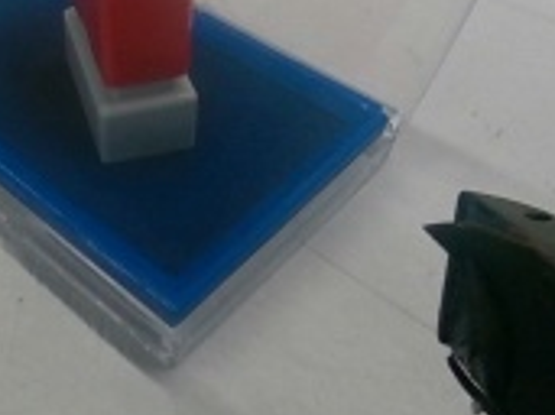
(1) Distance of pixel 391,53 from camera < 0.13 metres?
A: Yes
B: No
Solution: B
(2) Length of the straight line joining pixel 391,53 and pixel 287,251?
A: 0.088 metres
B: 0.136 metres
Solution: A
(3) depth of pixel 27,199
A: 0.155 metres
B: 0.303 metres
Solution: A
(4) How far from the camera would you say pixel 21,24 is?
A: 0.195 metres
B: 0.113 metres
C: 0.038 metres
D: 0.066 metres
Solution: A
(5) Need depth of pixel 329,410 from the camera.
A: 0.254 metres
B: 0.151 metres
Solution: B
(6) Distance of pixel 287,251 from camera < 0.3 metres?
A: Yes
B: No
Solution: A
